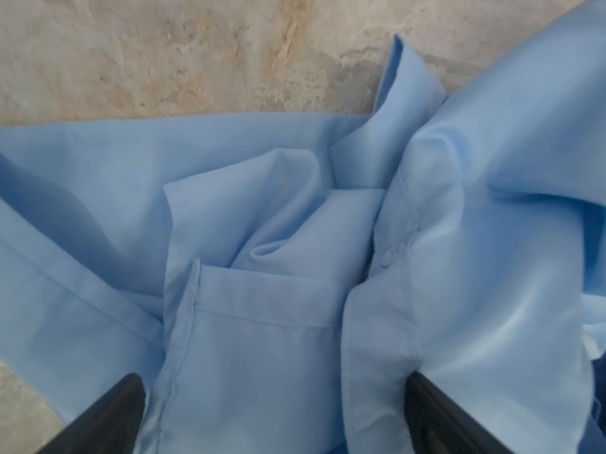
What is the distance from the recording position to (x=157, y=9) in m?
0.11

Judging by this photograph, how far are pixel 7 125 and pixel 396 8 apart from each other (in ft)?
0.67

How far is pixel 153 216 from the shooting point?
0.12 meters

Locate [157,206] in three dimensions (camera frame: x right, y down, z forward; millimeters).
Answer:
(-68, -9, 119)

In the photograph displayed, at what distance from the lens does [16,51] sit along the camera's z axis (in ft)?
0.29

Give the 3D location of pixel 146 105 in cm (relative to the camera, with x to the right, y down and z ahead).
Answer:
(-6.9, -5.0, 11.3)

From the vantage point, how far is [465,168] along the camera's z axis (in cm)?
13.1

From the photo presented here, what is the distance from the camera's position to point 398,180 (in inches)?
4.92

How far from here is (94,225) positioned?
108 millimetres

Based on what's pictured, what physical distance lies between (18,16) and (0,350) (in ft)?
0.39

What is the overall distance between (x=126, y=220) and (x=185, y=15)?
0.09m

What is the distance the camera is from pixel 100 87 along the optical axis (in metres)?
0.10

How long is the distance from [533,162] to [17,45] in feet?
0.70

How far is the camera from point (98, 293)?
0.10 meters

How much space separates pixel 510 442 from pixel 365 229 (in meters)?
0.09

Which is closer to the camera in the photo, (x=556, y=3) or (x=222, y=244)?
(x=222, y=244)

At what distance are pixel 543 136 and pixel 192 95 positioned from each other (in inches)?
6.28

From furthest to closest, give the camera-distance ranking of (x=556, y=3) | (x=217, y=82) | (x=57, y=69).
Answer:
(x=556, y=3) > (x=217, y=82) > (x=57, y=69)

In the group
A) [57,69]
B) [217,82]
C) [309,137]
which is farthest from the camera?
[309,137]

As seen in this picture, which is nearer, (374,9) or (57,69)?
(57,69)

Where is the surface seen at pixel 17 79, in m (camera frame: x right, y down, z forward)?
(-0.107, -0.052, 0.091)

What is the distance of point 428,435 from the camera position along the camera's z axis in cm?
8.3
